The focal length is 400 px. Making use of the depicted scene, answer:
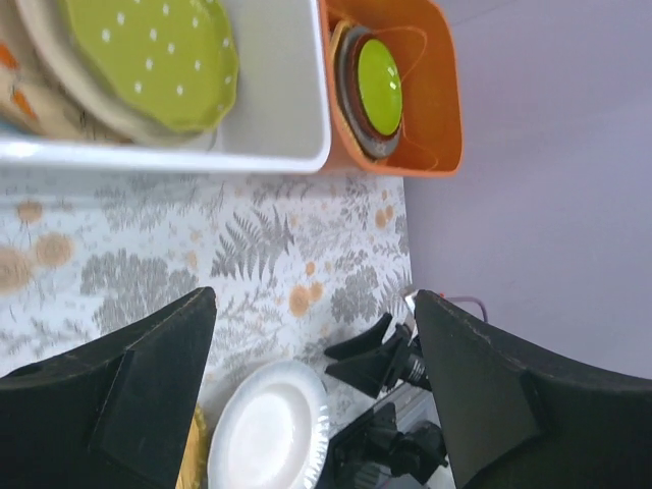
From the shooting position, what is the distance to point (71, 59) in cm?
30.4

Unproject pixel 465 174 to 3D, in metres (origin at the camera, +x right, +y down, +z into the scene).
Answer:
(0.308, -0.154, 0.835)

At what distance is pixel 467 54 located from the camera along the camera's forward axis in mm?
809

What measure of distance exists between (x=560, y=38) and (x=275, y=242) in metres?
0.63

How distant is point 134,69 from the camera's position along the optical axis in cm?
33.9

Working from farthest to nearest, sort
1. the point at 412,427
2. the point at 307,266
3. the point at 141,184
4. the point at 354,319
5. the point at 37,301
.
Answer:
the point at 412,427, the point at 354,319, the point at 307,266, the point at 141,184, the point at 37,301

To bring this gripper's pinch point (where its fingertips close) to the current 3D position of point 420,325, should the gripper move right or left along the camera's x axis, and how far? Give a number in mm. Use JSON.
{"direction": "right", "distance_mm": 38}

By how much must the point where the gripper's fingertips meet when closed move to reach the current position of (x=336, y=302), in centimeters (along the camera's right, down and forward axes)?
(3.3, 7.2, 52.5)

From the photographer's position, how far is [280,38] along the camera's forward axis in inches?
16.21

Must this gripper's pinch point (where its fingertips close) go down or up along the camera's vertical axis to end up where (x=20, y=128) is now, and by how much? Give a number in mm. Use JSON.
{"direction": "up", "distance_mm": 105}

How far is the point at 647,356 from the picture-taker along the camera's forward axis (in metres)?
0.67

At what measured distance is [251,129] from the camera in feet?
1.46

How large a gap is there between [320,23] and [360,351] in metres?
0.46

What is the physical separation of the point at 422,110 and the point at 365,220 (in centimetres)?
22.7

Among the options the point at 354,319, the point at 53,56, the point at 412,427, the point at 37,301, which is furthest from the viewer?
the point at 412,427

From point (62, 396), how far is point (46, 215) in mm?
357

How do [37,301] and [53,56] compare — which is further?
[37,301]

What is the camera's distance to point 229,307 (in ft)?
1.65

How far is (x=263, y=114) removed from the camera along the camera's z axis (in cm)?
43.3

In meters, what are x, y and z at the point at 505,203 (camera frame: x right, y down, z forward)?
(0.374, -0.090, 0.791)

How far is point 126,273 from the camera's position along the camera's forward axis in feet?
1.33

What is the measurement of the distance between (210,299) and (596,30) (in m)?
0.83

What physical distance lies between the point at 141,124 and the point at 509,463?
367 millimetres

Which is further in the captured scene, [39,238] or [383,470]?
[383,470]

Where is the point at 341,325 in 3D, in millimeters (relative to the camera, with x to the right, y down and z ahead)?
(41, 131, 682)

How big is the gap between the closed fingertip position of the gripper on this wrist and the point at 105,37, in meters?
0.30

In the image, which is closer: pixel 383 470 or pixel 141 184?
pixel 141 184
